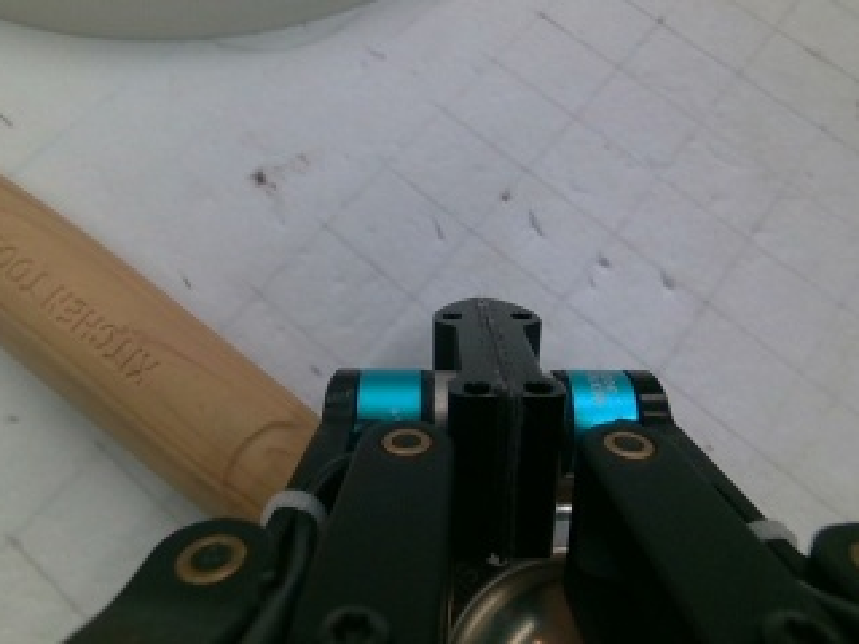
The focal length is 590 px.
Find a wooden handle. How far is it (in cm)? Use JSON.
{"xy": [79, 315], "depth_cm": 9.5}
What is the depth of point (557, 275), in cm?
12.2
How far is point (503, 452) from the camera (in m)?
0.07
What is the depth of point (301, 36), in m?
0.14
